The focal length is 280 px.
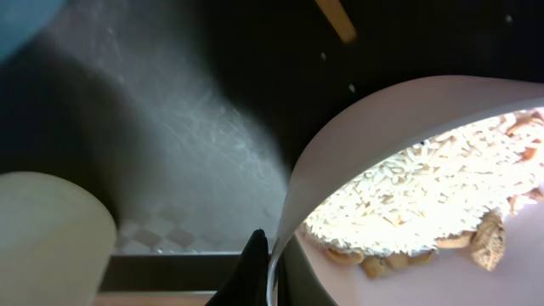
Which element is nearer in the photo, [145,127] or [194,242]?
[145,127]

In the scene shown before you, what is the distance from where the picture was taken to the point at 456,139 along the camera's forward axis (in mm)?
98

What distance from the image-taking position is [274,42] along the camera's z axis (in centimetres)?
8.6

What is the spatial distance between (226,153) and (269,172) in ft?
0.065

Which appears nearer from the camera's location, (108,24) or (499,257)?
(108,24)

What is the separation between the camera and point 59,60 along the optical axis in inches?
3.56

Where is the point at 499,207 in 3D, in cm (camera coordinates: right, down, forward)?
(10.1, 2.5, 12.0)

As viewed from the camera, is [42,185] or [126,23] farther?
[42,185]

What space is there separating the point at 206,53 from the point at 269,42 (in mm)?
20

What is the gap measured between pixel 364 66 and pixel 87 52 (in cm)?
9.0

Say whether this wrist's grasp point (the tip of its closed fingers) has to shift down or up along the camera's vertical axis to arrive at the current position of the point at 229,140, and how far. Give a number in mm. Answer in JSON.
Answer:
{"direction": "up", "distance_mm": 39}

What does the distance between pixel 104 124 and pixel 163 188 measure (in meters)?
0.035

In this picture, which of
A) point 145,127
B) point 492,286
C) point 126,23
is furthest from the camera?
point 492,286

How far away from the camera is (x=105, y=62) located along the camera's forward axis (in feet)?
0.297

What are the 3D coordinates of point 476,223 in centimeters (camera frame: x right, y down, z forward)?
(9.5, 3.3, 12.5)

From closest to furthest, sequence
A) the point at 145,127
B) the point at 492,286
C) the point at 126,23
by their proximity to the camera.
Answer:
the point at 126,23 → the point at 145,127 → the point at 492,286

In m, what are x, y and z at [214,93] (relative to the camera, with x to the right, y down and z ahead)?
(-0.019, -0.020, 0.096)

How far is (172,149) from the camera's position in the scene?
0.359 feet

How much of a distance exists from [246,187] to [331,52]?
0.064 metres

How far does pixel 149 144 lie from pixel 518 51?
0.131 meters

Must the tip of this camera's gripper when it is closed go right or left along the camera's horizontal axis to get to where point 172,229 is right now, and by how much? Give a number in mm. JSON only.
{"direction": "left", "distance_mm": 47}

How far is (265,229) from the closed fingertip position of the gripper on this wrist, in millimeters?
40

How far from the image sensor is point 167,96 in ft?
0.318

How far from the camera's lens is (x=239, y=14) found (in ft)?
0.269

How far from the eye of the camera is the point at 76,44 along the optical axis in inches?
3.44

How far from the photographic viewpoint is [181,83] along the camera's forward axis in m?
0.094

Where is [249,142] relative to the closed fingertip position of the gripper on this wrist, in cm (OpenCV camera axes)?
(-0.8, -3.8, 1.2)
